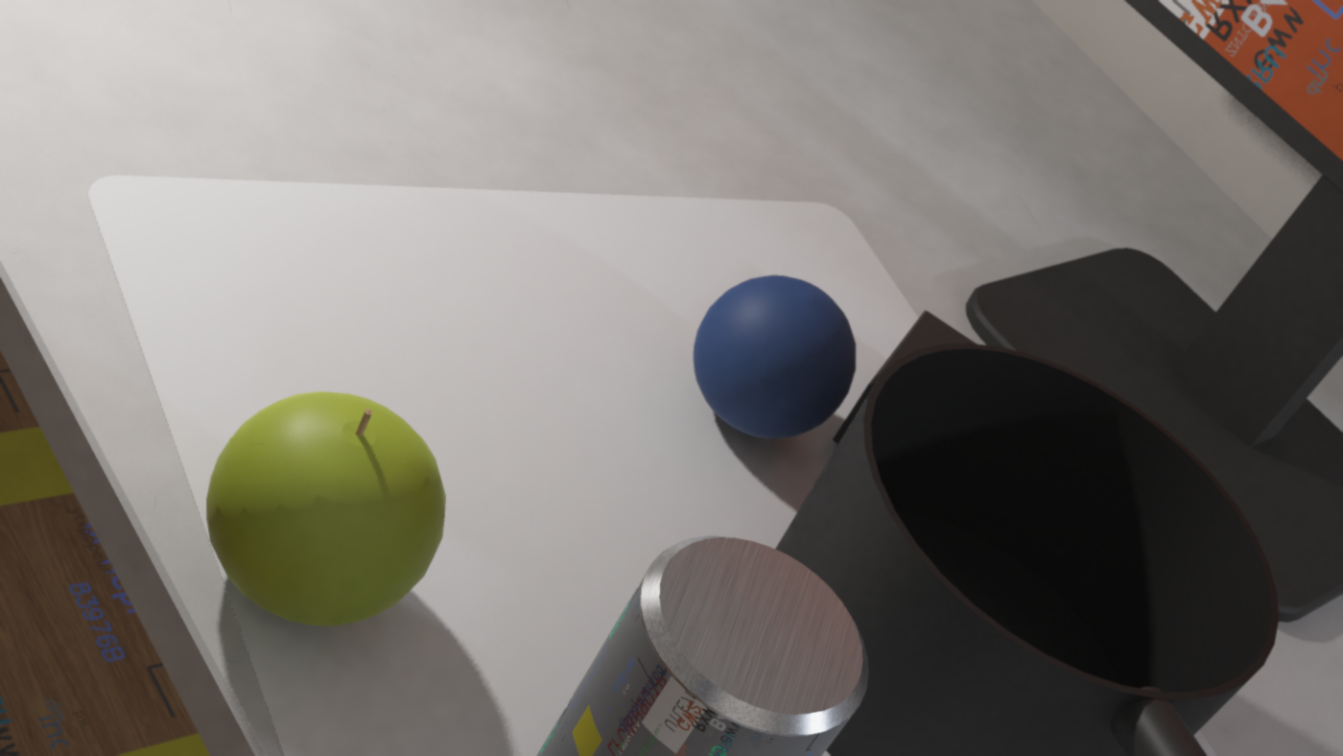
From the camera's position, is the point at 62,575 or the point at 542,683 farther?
the point at 62,575

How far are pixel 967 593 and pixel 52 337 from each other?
14.57 inches

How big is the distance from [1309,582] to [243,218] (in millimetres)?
501

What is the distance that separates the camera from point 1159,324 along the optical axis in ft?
3.29

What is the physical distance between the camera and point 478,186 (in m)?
0.87

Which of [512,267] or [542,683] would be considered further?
[512,267]

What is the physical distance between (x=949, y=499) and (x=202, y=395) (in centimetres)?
30.9

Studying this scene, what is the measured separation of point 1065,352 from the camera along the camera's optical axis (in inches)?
37.22

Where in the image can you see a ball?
(774, 357)

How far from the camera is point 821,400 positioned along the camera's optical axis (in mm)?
781

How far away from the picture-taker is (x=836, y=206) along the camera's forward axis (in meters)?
0.98

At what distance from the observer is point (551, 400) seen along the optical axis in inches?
30.73

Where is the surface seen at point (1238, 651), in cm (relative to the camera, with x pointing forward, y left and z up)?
(71.6, -20.9, -10.1)

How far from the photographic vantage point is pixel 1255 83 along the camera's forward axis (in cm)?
90.0

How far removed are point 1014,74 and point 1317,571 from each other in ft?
1.30

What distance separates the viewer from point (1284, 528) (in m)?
0.91

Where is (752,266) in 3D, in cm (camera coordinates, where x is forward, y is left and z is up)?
(90.8, -3.8, 5.2)

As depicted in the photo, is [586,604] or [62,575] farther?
[62,575]
